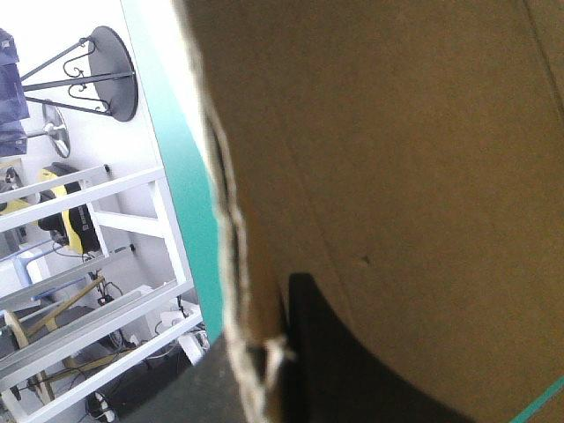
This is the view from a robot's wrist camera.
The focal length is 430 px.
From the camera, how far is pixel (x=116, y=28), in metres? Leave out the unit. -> 1.99
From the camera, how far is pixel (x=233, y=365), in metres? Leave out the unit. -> 0.07
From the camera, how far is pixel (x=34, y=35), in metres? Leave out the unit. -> 2.63
